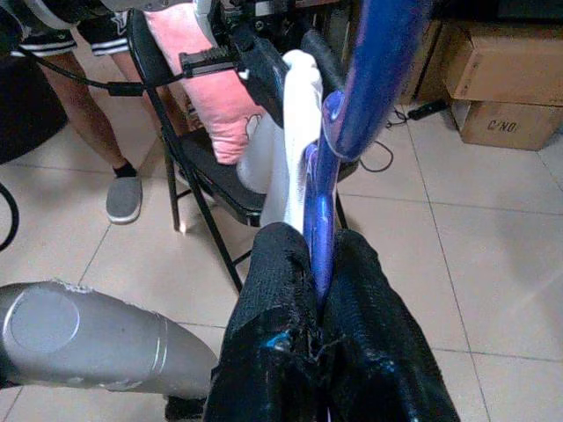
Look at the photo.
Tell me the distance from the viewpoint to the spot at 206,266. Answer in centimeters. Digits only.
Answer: 107.4
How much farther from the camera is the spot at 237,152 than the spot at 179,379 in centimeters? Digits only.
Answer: 39.1
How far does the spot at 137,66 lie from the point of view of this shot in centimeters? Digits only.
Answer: 74.1
